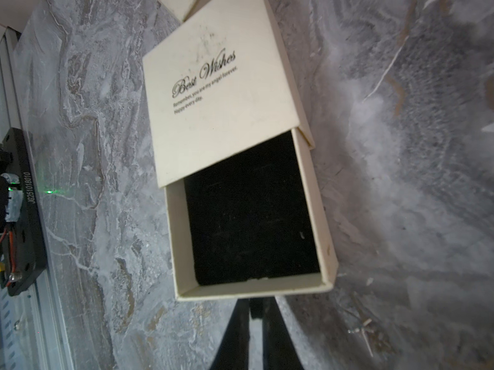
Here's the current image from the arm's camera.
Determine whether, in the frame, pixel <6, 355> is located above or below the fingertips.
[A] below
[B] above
[A]

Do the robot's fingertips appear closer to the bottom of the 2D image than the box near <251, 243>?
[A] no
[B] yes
[B]

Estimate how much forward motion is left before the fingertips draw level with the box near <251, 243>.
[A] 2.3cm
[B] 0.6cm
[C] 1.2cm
[A]

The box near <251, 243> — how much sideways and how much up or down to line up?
Left by 0.4cm and up by 1.5cm.

